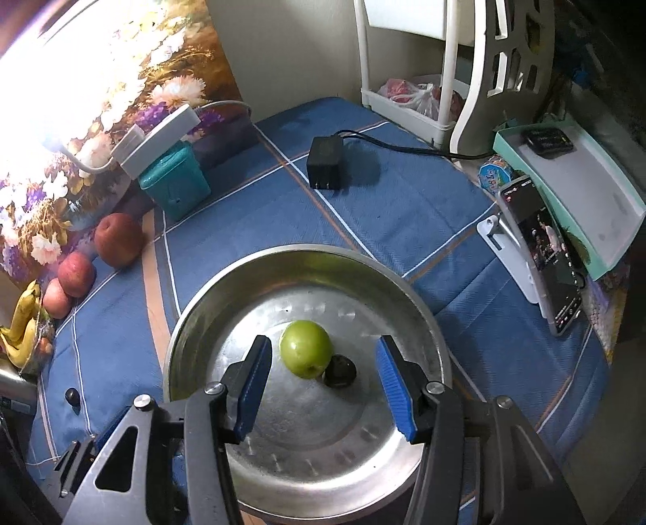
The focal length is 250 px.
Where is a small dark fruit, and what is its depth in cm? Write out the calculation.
Pixel: (340, 370)
Edges: (332, 388), (349, 358)
Size in the image = √((349 - 332)² + (388 - 358)²) = 34 px
Real size ≈ 2.6 cm
Depth = focal length · real size / size in the image = 250 · 2.6 / 34 = 19.1 cm
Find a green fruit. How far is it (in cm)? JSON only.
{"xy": [306, 354], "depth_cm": 16.7}
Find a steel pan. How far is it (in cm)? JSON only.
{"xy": [283, 452], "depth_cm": 16.8}
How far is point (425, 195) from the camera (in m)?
0.266
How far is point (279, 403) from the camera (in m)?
0.189
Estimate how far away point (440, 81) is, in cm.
45.9
